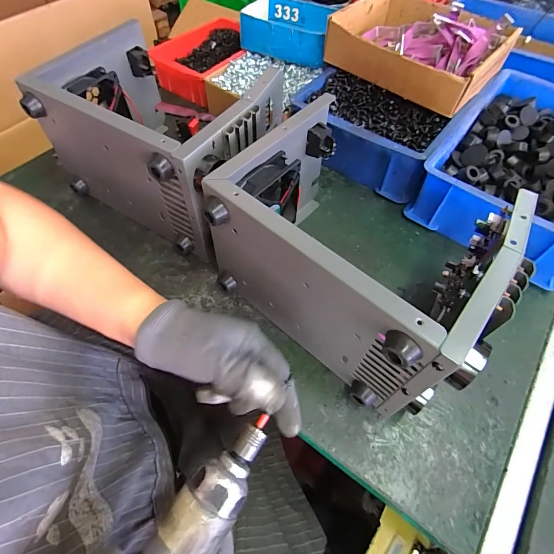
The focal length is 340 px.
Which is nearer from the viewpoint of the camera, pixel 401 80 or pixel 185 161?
pixel 185 161

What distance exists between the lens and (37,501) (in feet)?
0.67

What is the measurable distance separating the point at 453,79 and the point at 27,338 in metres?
0.52

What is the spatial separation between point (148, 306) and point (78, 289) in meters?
0.06

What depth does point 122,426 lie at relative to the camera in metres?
0.38

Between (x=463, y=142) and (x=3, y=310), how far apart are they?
21.42 inches

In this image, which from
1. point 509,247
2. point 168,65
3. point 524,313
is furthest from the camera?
point 168,65

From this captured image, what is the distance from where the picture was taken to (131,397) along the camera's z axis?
16.62 inches

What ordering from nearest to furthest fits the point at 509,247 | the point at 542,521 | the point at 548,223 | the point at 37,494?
the point at 37,494 < the point at 509,247 < the point at 542,521 < the point at 548,223

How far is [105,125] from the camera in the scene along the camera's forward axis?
1.071 ft

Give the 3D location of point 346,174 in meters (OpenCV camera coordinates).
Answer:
(0.102, -0.151, 0.506)

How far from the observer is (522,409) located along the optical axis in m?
0.34

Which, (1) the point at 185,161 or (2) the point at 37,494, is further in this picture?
(1) the point at 185,161

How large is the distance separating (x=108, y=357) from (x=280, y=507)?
28.9 centimetres

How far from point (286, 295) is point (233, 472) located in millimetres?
144

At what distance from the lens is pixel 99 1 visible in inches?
30.26

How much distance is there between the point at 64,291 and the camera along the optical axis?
0.28 m

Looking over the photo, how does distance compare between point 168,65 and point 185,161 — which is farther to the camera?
point 168,65

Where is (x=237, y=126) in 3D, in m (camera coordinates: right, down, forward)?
(-0.038, -0.144, 0.331)

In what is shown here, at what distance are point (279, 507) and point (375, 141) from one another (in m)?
0.48

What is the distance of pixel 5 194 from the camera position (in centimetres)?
30.5

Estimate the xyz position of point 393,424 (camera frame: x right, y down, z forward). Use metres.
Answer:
(0.110, 0.140, 0.328)

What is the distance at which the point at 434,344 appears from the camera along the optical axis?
8.29 inches
